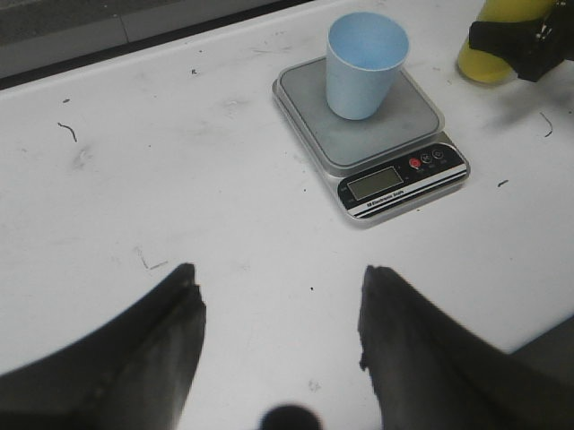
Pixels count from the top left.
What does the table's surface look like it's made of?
It looks like painted wood or a similar board, with a white finish that has dark scuffs.
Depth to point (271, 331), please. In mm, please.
382
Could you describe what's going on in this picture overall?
A worn white tabletop is seen from above, with a light blue cup resting on a grey electronic scale. A yellow object sits at the upper right with something black against it. Two dark, blurry gripper fingers reach in from the bottom.
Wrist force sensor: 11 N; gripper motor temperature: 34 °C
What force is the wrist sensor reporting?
The wrist sensor is reporting 11 N.
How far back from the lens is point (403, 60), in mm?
382
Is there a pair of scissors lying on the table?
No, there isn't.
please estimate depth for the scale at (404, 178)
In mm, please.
444
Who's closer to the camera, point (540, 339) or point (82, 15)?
point (540, 339)
